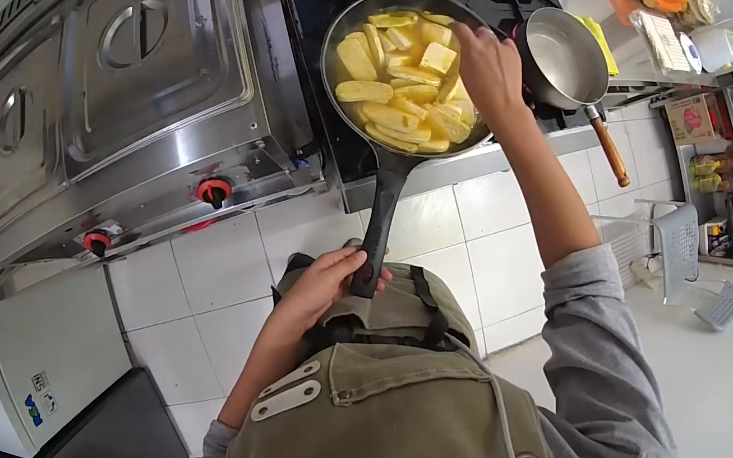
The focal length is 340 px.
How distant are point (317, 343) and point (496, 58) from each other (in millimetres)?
400

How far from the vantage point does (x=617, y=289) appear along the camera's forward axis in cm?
27.8

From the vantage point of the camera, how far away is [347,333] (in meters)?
0.420

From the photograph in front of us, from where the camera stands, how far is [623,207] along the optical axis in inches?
58.13

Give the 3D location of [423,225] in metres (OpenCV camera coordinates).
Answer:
(0.235, -0.015, 1.401)

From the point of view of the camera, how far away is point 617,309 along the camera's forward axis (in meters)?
0.268

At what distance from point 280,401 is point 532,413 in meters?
0.195

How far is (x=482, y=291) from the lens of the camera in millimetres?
1411

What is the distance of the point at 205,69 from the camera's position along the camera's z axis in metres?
0.315

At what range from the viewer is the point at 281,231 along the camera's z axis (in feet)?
4.460

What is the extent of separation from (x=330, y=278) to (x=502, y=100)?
0.279 meters

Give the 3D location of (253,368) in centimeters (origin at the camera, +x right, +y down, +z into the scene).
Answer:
(-13.1, 16.0, 35.9)

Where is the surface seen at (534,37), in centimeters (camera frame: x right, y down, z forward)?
(32.9, -38.4, 54.6)

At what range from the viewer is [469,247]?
1406 mm

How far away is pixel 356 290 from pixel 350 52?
0.350m

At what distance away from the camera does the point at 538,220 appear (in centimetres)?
34.9

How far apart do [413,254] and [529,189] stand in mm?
1063
